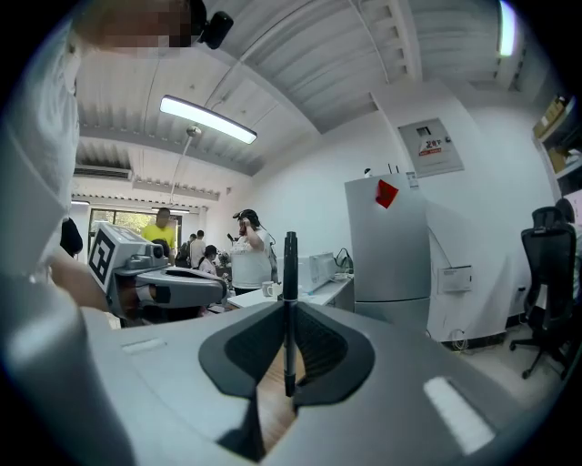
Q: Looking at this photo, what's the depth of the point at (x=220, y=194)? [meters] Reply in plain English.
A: The distance from the camera to the point at (x=220, y=194) is 3.893m.
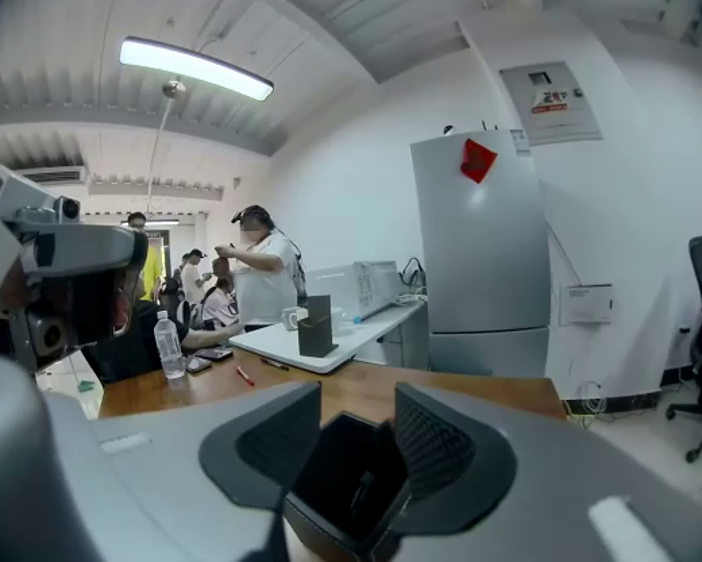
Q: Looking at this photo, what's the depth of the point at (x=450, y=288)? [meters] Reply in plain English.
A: The distance from the camera to the point at (x=450, y=288) is 0.780m.
